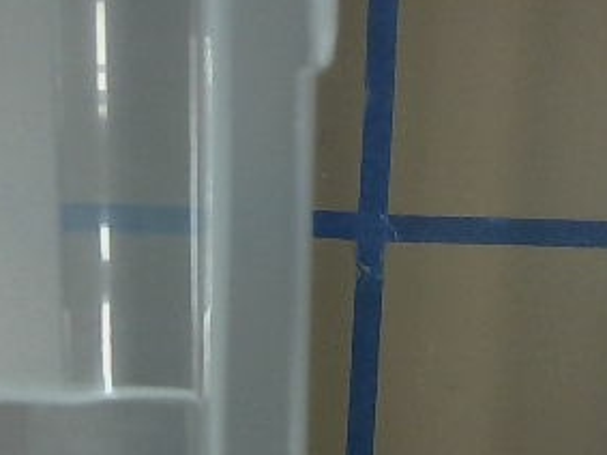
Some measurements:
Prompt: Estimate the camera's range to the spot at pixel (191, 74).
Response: 331 mm

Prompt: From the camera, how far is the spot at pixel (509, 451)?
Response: 373 mm

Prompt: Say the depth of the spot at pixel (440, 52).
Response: 328 mm

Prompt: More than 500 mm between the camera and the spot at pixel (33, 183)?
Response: no

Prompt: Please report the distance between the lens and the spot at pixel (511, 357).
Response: 361 mm

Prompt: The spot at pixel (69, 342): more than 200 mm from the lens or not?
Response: yes

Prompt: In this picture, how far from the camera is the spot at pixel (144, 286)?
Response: 354 mm

